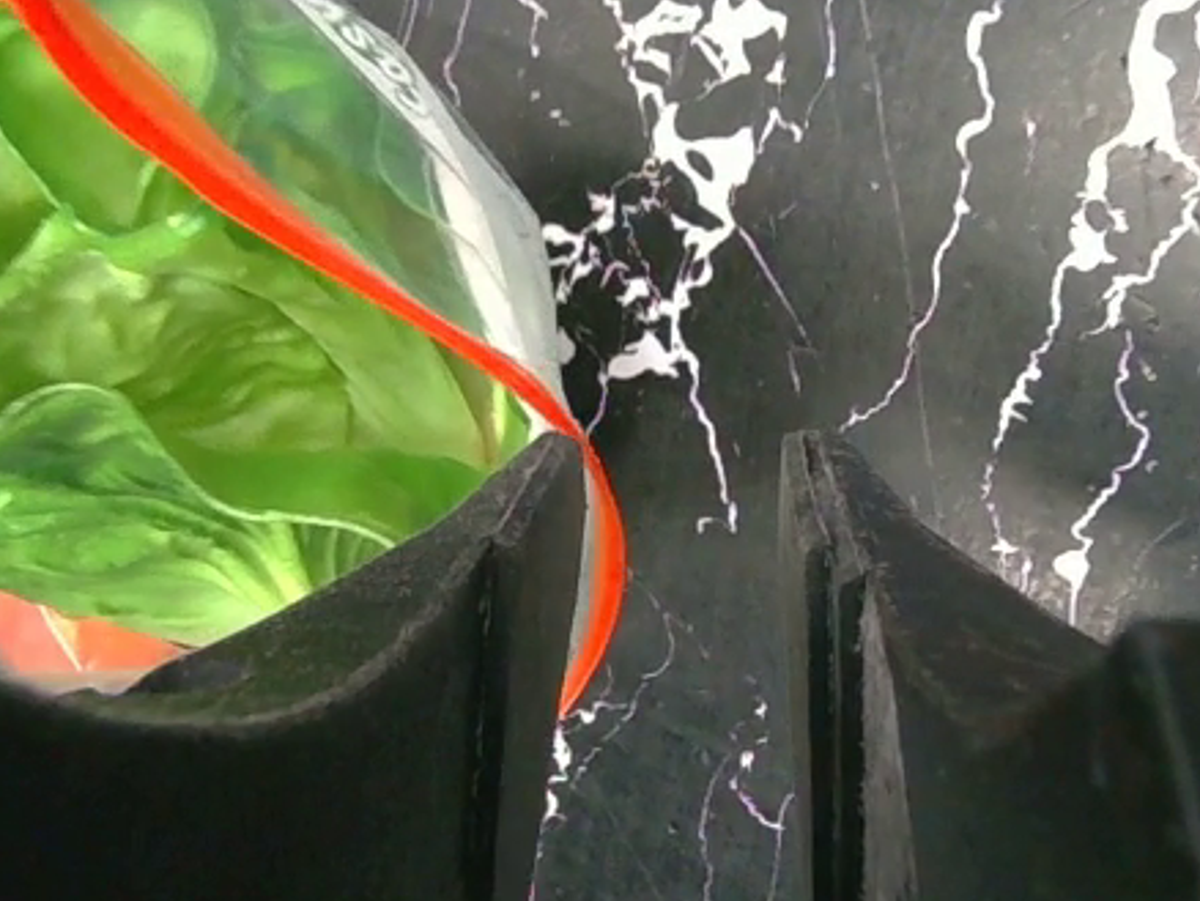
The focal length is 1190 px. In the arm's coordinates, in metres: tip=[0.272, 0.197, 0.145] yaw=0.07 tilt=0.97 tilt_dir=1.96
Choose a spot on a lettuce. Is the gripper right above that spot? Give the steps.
Lettuce: at (108, 420)
Going straight down, the gripper lands at: (933, 401)
Offset right in the picture ≈ -0.075 m
Offset up in the picture ≈ 0.004 m
Picture right, in the arm's axes = (cos(yaw), sin(yaw)) = (cos(0.07), sin(0.07)) = (0.998, 0.070)
Picture up, in the arm's axes = (-sin(yaw), cos(yaw)) = (-0.070, 0.998)
Move = offset right × picture right + offset up × picture up = -0.075 × (0.998, 0.070) + 0.004 × (-0.070, 0.998) = (-0.075, -0.001) m
Target = tip + move = (0.272, 0.197) + (-0.075, -0.001) = (0.197, 0.196) m
Length of the move = √((-0.075)² + (-0.001)²) = 0.075 m
Lined up (within 0.02 m)? 0.075 ≥ 0.02, so no
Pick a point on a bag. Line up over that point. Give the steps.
Bag: at (69, 332)
Going straight down, the gripper lands at: (933, 401)
Offset right in the picture ≈ -0.087 m
Offset up in the picture ≈ 0.016 m
Picture right, in the arm's axes = (cos(yaw), sin(yaw)) = (cos(0.07), sin(0.07)) = (0.998, 0.070)
Picture up, in the arm's axes = (-sin(yaw), cos(yaw)) = (-0.070, 0.998)
Move = offset right × picture right + offset up × picture up = -0.087 × (0.998, 0.070) + 0.016 × (-0.070, 0.998) = (-0.088, 0.010) m
Target = tip + move = (0.272, 0.197) + (-0.088, 0.010) = (0.184, 0.207) m
Length of the move = √((-0.088)² + 0.010²) = 0.089 m
Lined up before the move (within 0.02 m)? 0.089 ≥ 0.02, so no
